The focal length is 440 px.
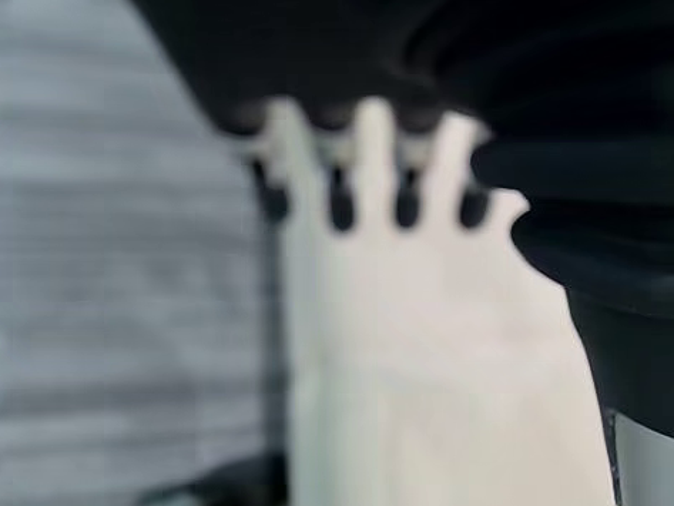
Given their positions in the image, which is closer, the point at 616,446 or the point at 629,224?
the point at 629,224

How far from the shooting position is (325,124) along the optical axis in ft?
0.468

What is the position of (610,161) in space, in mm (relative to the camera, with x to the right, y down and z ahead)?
(38, -13, 60)

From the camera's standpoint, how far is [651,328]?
7.3 centimetres

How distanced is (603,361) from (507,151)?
0.049 meters

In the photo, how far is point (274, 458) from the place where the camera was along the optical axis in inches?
23.06

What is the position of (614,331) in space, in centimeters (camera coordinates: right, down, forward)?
(5.3, 1.5, 7.9)

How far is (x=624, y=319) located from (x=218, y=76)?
4.30 inches

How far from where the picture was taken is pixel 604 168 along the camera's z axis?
0.200ft

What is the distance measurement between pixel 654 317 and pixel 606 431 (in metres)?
0.041

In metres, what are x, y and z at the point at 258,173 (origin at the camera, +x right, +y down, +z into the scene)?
(-0.038, -0.039, 0.237)

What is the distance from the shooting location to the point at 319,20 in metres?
0.098

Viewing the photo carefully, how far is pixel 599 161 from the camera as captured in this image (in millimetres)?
61

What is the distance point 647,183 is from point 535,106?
2.1 cm

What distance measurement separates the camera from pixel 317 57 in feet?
0.363

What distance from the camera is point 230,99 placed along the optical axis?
0.133 meters

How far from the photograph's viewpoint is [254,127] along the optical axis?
15.6 centimetres

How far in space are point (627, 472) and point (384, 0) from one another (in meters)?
0.108
